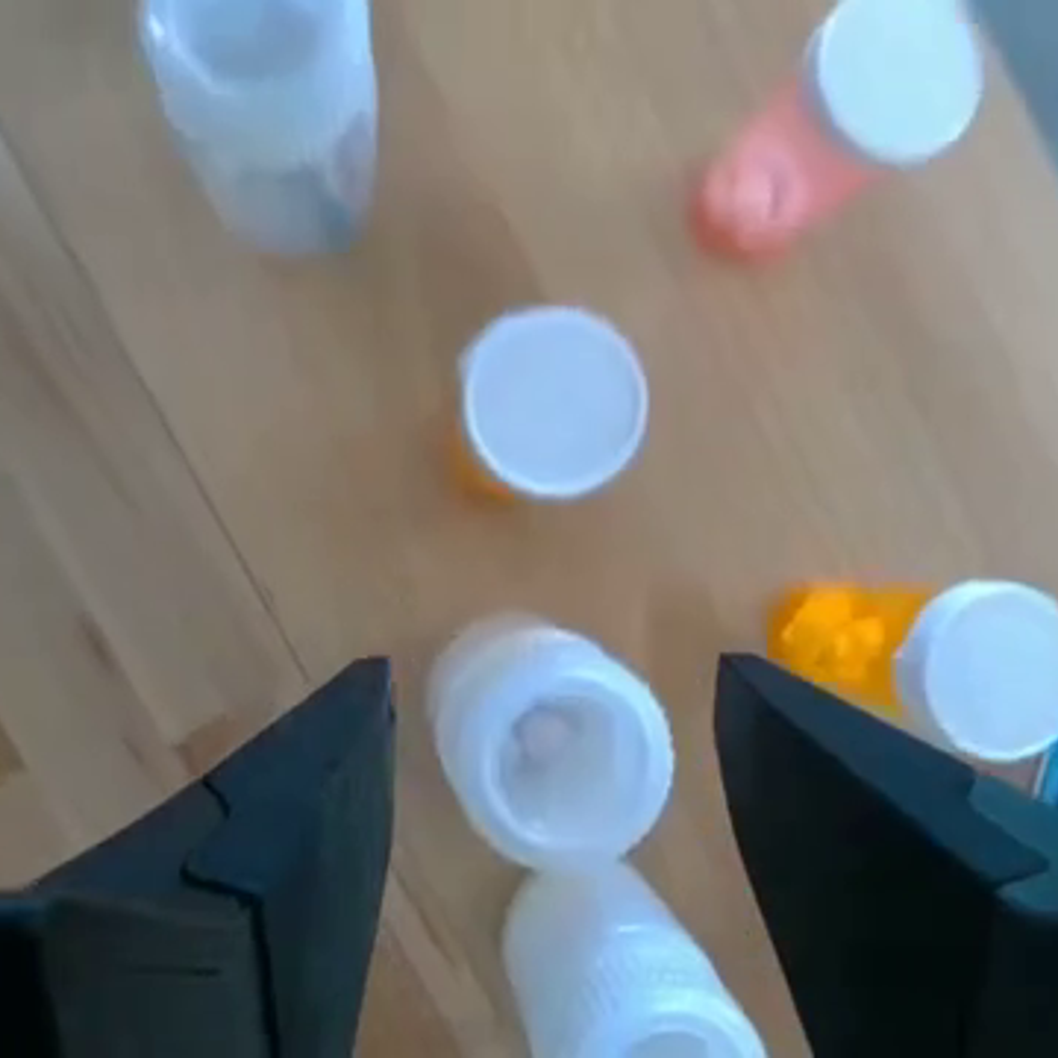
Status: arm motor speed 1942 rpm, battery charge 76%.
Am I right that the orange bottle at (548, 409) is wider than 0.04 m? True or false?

False.

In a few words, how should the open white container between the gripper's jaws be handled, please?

Grip its sides gently, keeping it upright.

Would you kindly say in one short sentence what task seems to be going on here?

A gripper seems to be reaching for one of several bottles or containers.

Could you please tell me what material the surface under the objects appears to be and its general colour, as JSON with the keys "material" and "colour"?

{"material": "wood", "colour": "light brown"}

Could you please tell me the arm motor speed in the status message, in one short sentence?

The arm motor speed is 1942 rpm.

